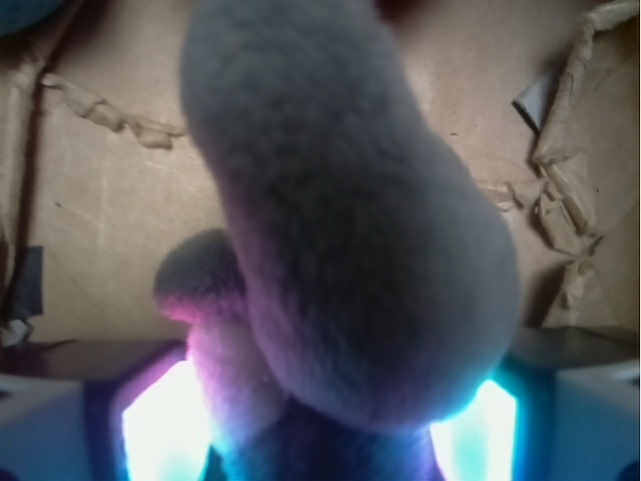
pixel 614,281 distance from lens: 7 cm
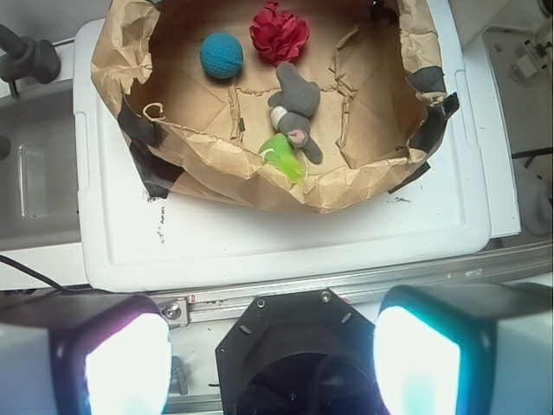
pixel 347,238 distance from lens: 28 cm
